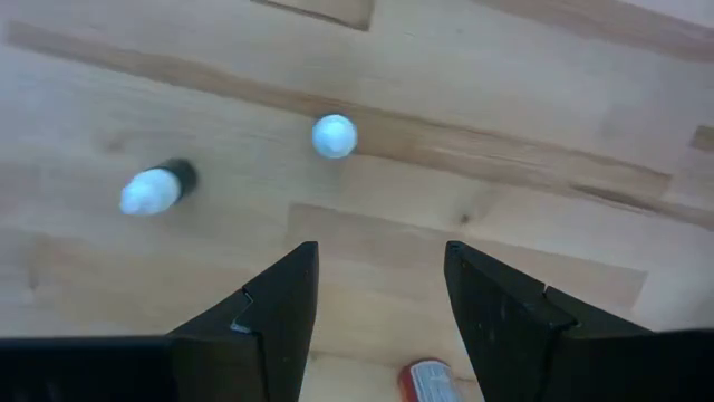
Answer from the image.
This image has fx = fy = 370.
Operator: What is the depth gap between the gripper fingertips and the white cap seen at (333,130), along the approach direction only (millimeters)? Reply in plain English.
Robot: The forward distance from the fingertips along the tool axis to the white cap seen at (333,130) is 48 mm.
Operator: How far must the arm move sideways so the gripper is aligned with the white cap seen at (333,130) (millimeters)? Reply in plain English.
Robot: The horizontal offset in the image from the tool tip to the white cap seen at (333,130) is 19 mm left.
Operator: Need the vertical delta between the gripper's pointing axis and the white cap seen at (333,130) in tool coordinates. I need it in millimeters. Reply in plain English.
Robot: Looking through the wrist camera, the vertical separation between the gripper's forward line and the white cap seen at (333,130) is 31 mm up.
